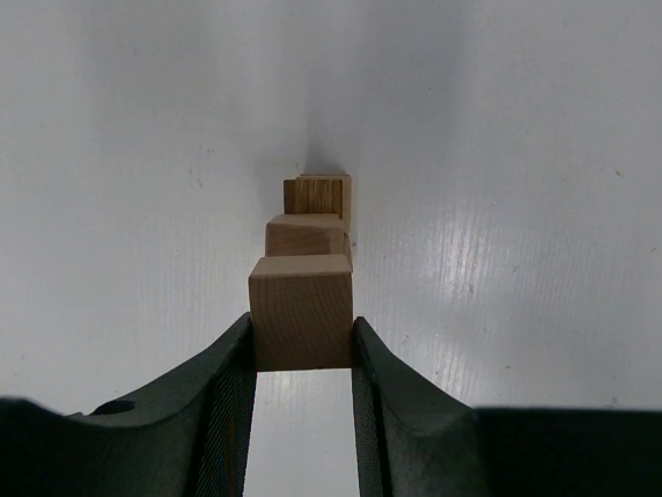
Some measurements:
The real width of the plain wooden cube seen at (300, 295) is roughly 3.0 cm.
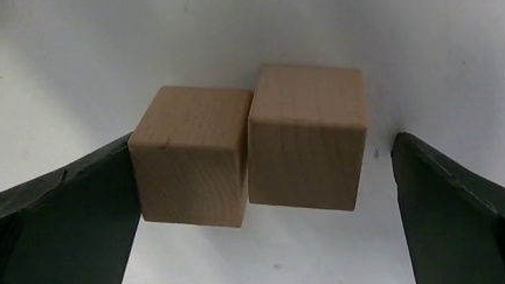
The real width of the block seen at (308, 113) is roughly 2.8 cm.
